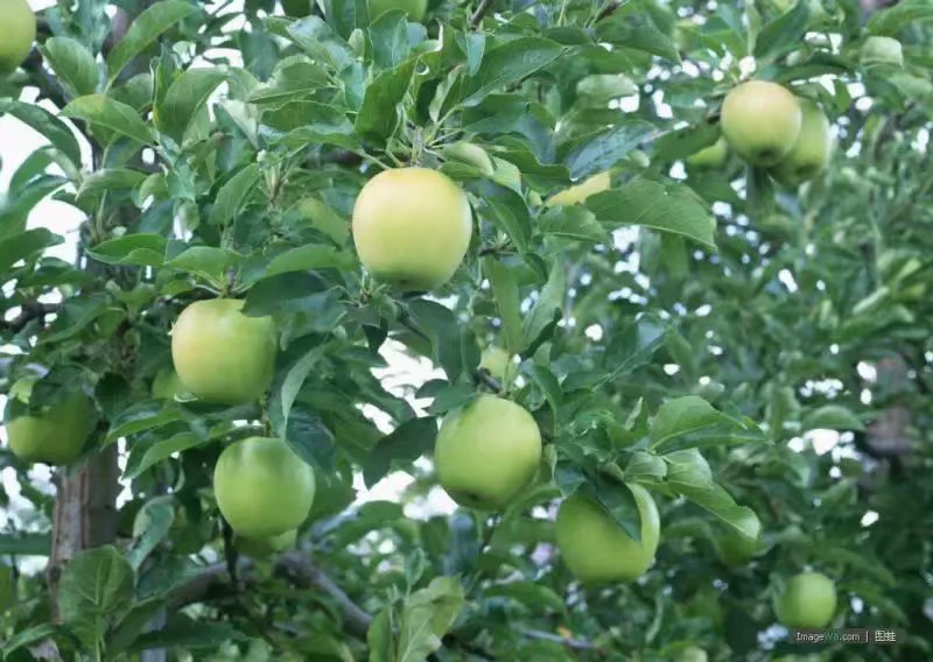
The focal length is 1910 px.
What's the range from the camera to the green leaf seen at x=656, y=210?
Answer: It's roughly 1.28 meters from the lens.
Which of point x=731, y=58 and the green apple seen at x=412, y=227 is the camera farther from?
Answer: Point x=731, y=58.
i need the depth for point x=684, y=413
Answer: Around 1.25 meters.
